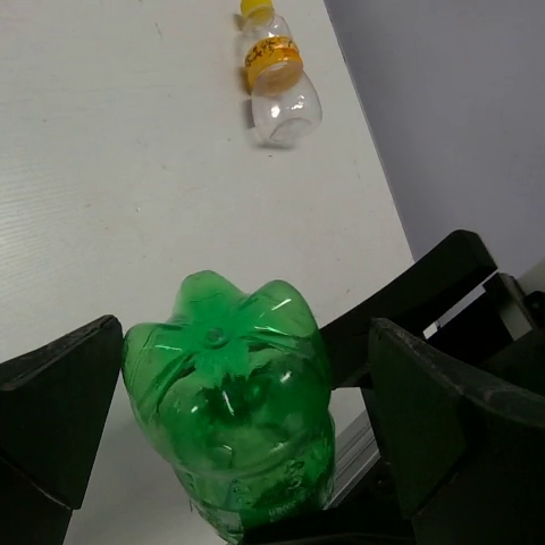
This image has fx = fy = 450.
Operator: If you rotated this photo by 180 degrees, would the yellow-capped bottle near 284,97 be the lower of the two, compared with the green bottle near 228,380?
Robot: yes
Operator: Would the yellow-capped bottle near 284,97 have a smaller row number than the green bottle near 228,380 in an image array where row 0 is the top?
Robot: yes
